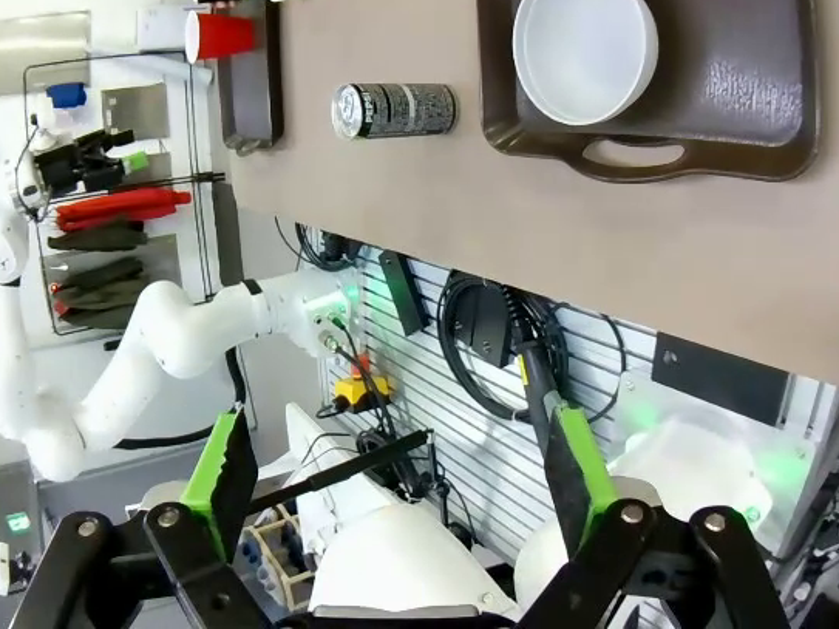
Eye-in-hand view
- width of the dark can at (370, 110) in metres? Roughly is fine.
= 0.05
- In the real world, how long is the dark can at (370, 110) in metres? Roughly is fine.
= 0.12
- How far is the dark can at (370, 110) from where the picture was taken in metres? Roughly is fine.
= 0.48
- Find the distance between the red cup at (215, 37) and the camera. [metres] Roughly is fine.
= 0.85
